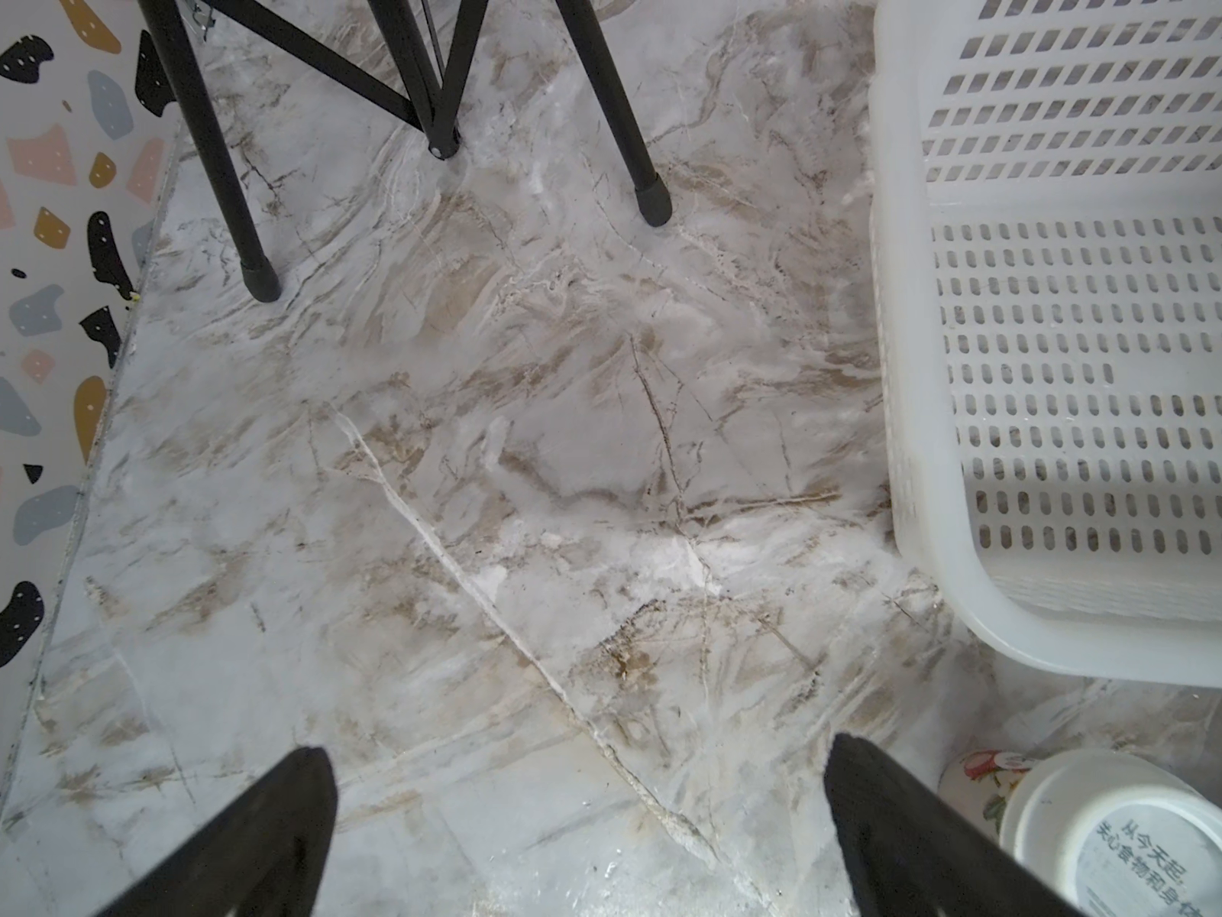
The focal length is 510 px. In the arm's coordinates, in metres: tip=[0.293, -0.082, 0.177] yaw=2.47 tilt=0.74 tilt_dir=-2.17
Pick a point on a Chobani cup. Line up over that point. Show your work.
Chobani cup: pixel (1096, 819)
Going straight down, the gripper lands at: (605, 677)
Gap right in the image ≈ 0.154 m
Gap up in the image ≈ -0.032 m
Image right, in the arm's axes = (cos(yaw), sin(yaw)) = (cos(2.47), sin(2.47)) = (-0.783, 0.622)
Image up, in the arm's axes = (-sin(yaw), cos(yaw)) = (-0.622, -0.783)
Move = gap right * image right + gap up * image up = 0.154 * (-0.783, 0.622) + (-0.032) * (-0.622, -0.783) = (-0.101, 0.121) m
New position = tip + move = (0.293, -0.082) + (-0.101, 0.121) = (0.192, 0.039) m
Distance to move = sqrt((-0.101)^2 + 0.121^2) = 0.158 m
Lined up before the move (within 0.02 m)? 0.158 >= 0.02, so no
